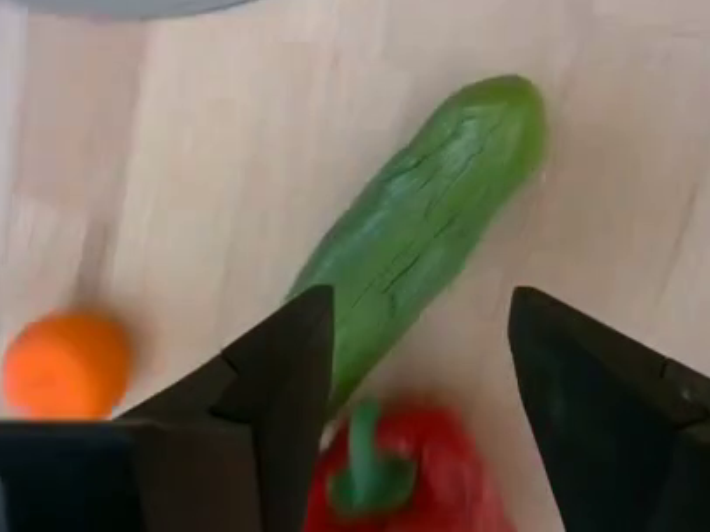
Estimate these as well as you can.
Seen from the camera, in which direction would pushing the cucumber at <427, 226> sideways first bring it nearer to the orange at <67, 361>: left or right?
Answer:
Left
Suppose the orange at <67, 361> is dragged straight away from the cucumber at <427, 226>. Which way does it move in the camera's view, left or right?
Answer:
Left
